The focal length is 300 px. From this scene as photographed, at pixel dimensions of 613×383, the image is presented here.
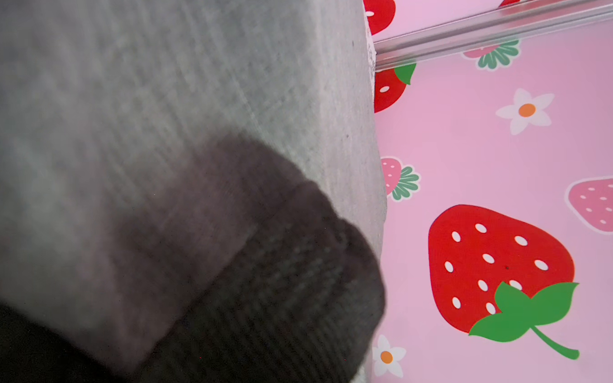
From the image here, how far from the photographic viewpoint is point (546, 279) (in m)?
0.462

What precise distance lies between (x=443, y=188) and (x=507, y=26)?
233mm

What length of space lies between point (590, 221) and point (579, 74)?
19.0 cm

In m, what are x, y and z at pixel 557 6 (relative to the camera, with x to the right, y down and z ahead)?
(0.332, -0.232, 0.514)

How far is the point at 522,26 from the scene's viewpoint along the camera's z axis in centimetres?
52.7

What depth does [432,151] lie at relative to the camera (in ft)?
1.795

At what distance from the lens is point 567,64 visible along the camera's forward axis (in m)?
0.515

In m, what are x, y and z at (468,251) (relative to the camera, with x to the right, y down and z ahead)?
(0.235, 0.088, 0.499)

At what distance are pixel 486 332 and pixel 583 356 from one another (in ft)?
0.325

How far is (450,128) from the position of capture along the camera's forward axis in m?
0.547

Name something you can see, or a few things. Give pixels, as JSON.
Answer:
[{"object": "black handle strap", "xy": [252, 320]}]

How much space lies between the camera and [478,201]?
1.671 feet

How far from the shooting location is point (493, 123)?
0.528 meters

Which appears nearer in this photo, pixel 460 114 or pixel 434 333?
pixel 434 333

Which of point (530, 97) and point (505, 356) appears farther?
point (530, 97)

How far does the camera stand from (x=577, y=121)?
0.495 meters

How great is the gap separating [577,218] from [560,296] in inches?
3.91
